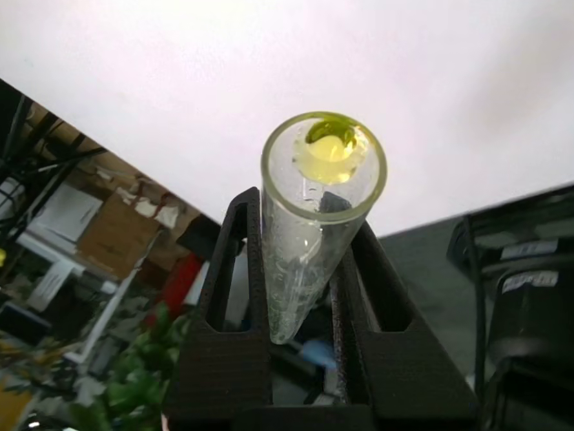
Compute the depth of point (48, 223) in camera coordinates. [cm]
241.6 cm
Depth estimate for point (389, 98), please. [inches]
10.5 in
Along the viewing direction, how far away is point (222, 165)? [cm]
40.4 cm
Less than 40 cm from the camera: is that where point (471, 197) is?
yes
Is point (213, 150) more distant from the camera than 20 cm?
yes
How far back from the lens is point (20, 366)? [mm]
2340 mm
